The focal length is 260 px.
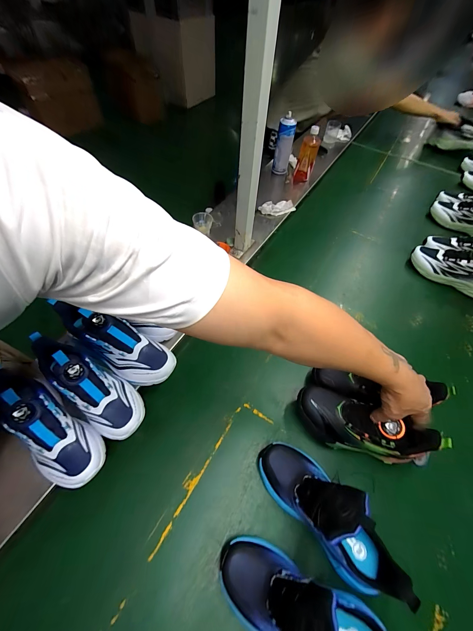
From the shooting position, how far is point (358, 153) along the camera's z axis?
4.302 feet

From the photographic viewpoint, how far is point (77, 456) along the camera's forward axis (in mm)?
429

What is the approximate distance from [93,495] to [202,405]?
26.0cm

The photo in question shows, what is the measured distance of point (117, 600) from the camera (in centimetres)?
39.8

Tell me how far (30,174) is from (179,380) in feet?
1.751

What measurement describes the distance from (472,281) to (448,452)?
0.517 metres

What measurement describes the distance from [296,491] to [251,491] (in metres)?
0.097

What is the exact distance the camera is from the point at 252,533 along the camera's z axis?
44.6 centimetres

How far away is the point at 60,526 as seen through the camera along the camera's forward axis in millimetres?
452

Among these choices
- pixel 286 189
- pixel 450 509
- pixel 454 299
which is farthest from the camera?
pixel 286 189

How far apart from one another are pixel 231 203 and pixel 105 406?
0.818m

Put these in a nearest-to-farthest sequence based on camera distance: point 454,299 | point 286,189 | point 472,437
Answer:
1. point 472,437
2. point 454,299
3. point 286,189

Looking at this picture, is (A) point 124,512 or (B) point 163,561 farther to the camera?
(A) point 124,512

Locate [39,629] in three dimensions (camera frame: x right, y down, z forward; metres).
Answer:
(-0.288, 0.458, 0.376)

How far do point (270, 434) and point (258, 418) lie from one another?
4.0 cm

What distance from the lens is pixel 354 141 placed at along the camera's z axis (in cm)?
136.8

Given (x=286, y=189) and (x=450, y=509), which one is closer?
(x=450, y=509)

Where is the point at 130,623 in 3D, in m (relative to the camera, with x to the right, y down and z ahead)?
(-0.158, 0.459, 0.383)

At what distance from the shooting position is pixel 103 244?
167 mm

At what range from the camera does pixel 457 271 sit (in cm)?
76.8

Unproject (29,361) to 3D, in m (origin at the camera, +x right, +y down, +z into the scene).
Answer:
(-0.458, 0.102, 0.570)

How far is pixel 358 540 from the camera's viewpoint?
41.9cm

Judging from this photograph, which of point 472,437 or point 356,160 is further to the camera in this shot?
point 356,160
